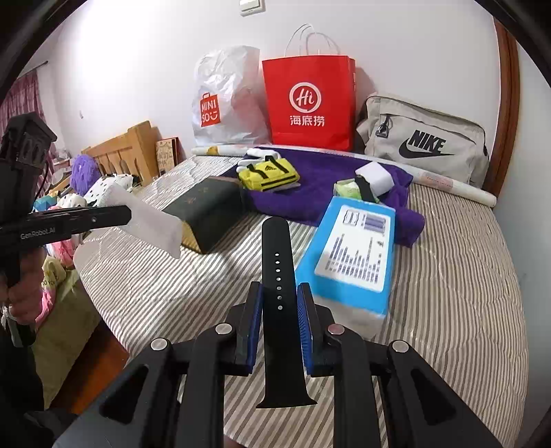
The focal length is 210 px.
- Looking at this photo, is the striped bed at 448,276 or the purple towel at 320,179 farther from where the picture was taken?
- The purple towel lies farther out.
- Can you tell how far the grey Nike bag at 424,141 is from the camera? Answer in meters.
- The camera is 0.37 meters from the grey Nike bag at 424,141.
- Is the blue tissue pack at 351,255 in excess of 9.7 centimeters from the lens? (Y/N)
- Y
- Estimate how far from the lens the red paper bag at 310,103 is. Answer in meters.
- Around 0.47 meters.
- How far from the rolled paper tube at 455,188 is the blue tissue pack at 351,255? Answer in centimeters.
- About 39 centimeters apart.
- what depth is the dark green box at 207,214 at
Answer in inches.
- Its depth is about 11 inches.
